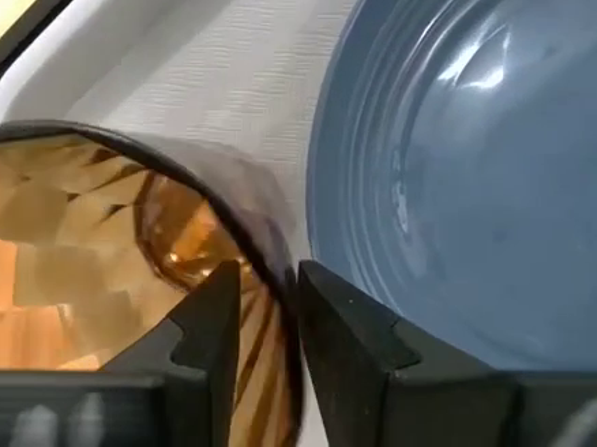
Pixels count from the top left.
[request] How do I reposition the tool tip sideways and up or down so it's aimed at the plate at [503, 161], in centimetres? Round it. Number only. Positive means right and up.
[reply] 10, 1
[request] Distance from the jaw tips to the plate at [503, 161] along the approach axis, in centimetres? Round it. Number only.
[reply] 7
